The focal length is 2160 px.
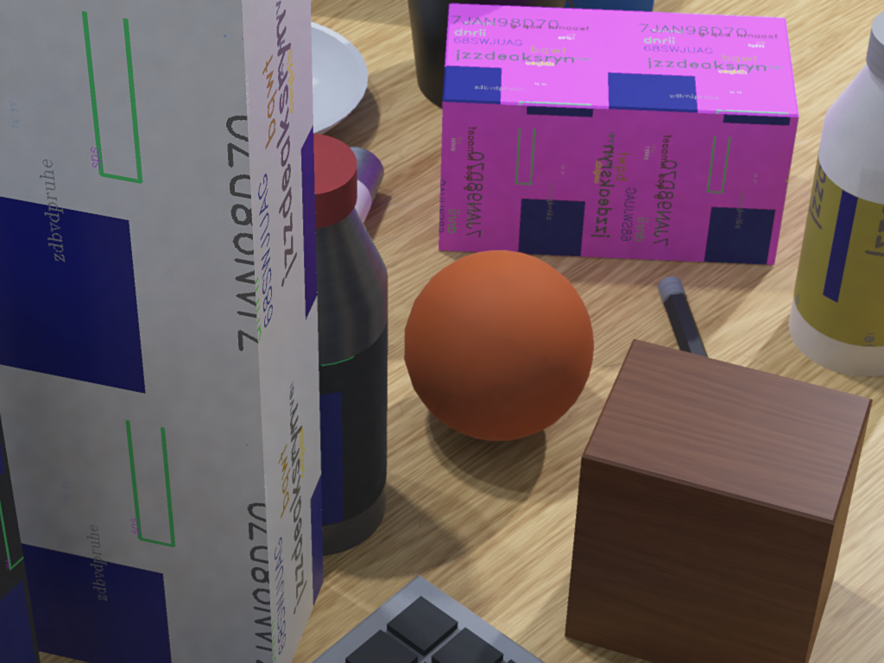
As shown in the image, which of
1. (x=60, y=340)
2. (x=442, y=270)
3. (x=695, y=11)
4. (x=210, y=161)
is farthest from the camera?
(x=695, y=11)

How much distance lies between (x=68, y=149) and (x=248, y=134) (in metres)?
0.05

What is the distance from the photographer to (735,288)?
2.731 ft

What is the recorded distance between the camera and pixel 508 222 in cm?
83.3

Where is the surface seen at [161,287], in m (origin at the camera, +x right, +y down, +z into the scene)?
(-0.074, -0.012, 0.570)

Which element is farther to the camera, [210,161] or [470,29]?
[470,29]

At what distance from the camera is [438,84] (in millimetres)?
905

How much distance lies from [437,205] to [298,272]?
0.27m

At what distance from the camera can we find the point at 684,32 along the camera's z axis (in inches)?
32.75

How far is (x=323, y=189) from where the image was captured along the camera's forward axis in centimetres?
63.5

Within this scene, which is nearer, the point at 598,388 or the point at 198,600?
the point at 198,600

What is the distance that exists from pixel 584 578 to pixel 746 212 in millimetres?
204

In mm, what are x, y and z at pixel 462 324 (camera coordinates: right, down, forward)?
(7, -2, 726)

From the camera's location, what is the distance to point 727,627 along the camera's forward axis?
2.201ft

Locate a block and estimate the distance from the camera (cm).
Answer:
(711, 511), 64.1 cm

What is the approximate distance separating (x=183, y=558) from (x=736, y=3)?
1.487ft

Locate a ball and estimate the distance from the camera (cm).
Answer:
[498,345], 72.2 cm

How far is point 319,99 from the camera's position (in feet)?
2.99

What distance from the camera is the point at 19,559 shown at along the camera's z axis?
0.60 metres
